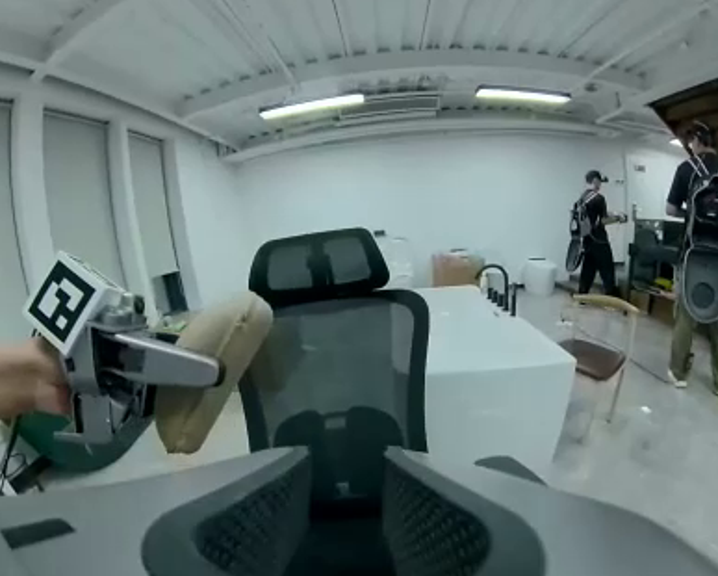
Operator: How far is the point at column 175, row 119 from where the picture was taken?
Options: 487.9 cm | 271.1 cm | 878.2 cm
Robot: 271.1 cm
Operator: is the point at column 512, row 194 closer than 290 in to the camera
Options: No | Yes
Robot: Yes
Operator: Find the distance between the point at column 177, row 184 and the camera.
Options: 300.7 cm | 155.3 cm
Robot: 300.7 cm
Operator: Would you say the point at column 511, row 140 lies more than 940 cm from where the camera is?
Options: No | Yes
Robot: No
